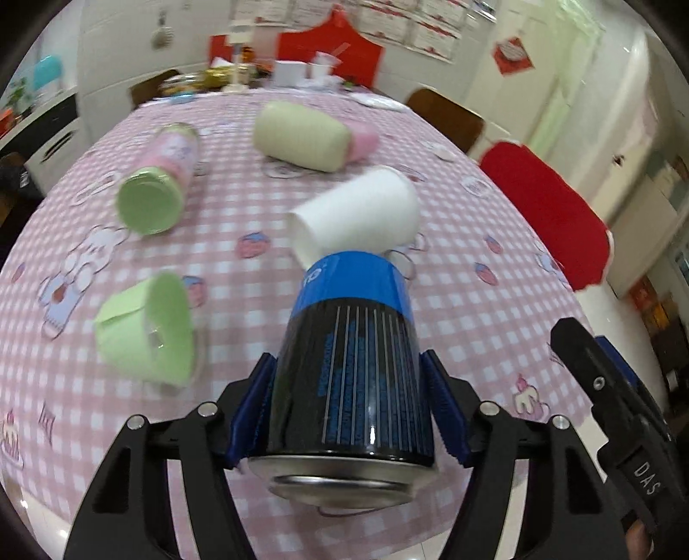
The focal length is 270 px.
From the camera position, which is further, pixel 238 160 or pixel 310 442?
pixel 238 160

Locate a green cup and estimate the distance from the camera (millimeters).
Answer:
(146, 332), 96 millimeters

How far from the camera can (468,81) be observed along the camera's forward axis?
1027mm

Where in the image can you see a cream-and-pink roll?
[305, 137]

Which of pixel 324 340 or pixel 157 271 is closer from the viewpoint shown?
pixel 324 340

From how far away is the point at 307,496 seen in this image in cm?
6.8

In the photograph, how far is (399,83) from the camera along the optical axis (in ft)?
3.377

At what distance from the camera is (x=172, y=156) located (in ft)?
0.591

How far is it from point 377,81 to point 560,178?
1003 millimetres

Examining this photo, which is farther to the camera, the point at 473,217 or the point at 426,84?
the point at 426,84

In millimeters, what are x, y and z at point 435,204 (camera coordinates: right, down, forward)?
(116, -109, 321)

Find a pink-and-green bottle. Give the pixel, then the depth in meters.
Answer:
(159, 189), 0.166 meters

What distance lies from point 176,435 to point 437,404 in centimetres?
9.1

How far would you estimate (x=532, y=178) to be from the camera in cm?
51.2

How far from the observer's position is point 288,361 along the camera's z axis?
0.097 metres

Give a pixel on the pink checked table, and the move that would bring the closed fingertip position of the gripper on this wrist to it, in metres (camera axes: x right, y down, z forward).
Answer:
(474, 310), offset (0.117, -0.015, 0.092)

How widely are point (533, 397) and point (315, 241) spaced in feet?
0.734

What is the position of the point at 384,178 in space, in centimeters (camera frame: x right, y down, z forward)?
(2.9, -8.4, 19.2)

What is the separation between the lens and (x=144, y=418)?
60 millimetres

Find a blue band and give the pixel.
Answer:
(353, 278)

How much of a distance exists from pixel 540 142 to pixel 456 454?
2.278 m

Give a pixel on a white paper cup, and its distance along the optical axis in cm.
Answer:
[358,216], 17.9 cm

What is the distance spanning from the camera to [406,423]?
0.075 m
